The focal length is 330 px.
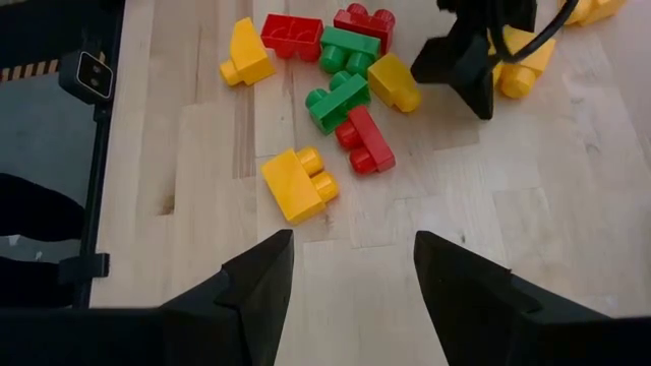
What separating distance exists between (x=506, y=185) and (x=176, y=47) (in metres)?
0.420

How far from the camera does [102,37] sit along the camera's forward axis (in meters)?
0.436

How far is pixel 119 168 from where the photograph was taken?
1.250 ft

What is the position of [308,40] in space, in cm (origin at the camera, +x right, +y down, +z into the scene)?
(-2.0, -15.7, 35.4)

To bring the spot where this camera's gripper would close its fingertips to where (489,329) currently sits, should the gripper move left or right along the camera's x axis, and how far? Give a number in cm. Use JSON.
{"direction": "right", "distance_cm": 2.3}

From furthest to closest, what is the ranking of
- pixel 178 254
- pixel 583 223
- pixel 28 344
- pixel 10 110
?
pixel 10 110 > pixel 178 254 > pixel 583 223 > pixel 28 344

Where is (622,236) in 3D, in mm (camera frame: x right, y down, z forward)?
(261, 45, 288)

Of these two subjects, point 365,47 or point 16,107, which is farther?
point 16,107

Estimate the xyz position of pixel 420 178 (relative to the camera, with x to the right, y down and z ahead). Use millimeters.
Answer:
(93, -7, 328)

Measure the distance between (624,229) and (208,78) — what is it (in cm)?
45.6

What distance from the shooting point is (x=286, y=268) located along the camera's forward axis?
0.091 meters

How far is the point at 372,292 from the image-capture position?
30.5 centimetres

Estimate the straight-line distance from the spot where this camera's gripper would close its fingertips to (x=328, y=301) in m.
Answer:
0.219

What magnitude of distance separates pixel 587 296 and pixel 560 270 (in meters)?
0.027

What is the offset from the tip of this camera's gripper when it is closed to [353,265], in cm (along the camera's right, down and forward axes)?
(1.5, 5.8, 20.5)

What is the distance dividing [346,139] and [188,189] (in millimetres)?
182

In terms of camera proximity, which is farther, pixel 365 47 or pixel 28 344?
pixel 365 47

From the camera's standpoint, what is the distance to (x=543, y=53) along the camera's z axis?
316 mm

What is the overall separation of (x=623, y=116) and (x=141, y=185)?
1.657 feet

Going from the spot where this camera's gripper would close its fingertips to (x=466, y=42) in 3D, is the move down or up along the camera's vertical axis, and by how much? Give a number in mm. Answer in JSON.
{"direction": "up", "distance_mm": 129}

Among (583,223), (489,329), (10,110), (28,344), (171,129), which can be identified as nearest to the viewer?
(28,344)

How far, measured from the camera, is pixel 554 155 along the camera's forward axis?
0.315 m

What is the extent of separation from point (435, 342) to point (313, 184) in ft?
0.582

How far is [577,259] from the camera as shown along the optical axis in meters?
0.288

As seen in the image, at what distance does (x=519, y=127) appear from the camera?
328 mm

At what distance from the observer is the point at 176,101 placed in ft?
1.298

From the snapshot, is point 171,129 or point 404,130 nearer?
point 404,130
